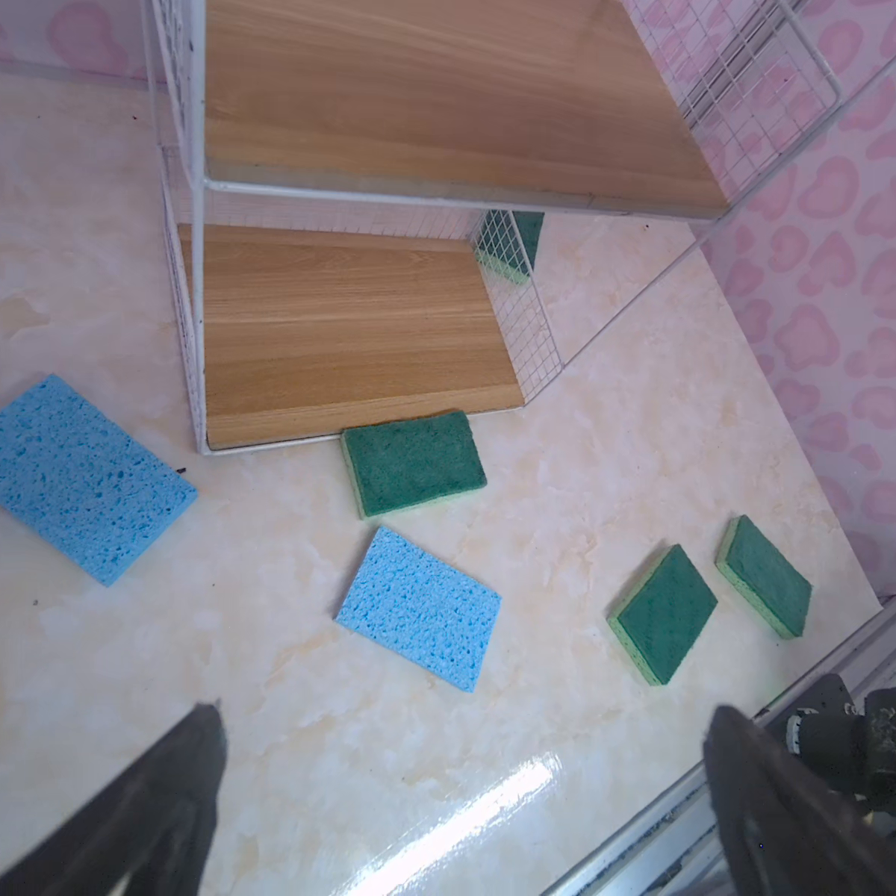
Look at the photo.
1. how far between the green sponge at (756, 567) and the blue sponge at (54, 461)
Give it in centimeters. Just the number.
63.8
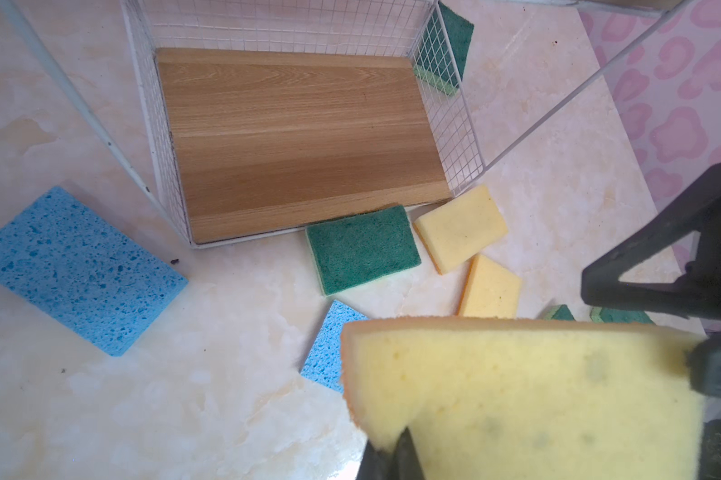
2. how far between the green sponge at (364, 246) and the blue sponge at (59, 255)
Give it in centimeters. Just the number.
24.9
